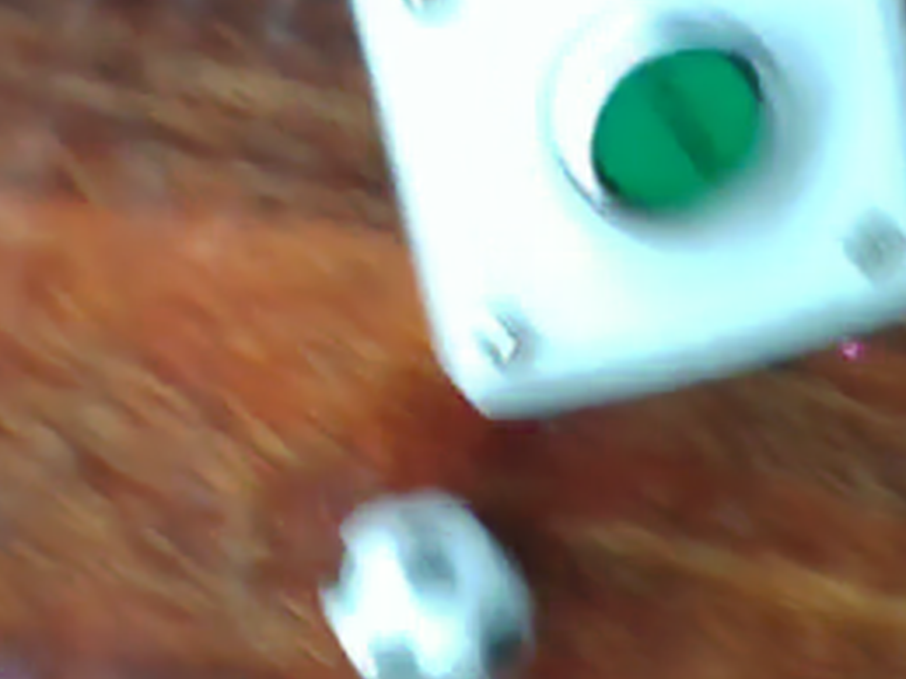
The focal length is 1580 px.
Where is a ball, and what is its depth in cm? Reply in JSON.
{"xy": [425, 600], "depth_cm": 28.2}
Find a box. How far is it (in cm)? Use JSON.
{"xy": [652, 99], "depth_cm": 20.2}
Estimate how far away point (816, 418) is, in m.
0.302
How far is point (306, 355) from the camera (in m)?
0.294
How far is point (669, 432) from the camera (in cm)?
30.2
